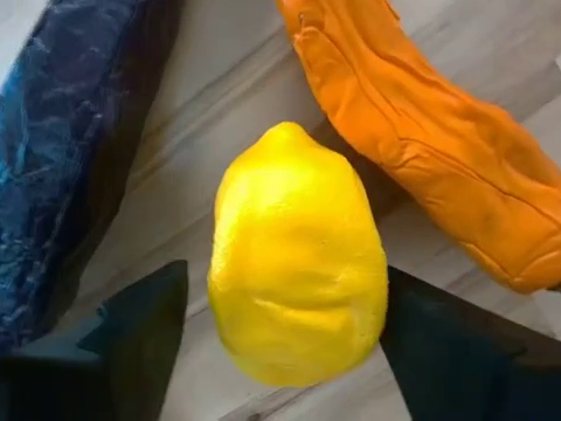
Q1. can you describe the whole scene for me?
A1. a yellow, lemon-shaped object sits in the middle of a pale surface with wood-like grain, between two dark gripper fingers. a long, wrinkled orange item lies at the upper right, and a shiny dark blue-purple one runs along the left side.

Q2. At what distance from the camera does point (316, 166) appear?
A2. The camera is 8.7 cm from point (316, 166).

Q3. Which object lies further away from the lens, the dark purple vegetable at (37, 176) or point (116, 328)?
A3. It would be the dark purple vegetable at (37, 176).

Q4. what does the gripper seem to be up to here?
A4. lining up to grab the yellow item

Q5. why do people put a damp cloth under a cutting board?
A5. it keeps the board from sliding around while you chop.

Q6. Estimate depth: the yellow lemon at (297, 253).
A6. Roughly 8.3 cm from the viewpoint.

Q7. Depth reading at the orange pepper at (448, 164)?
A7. 9.6 cm.

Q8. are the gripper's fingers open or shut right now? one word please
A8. open

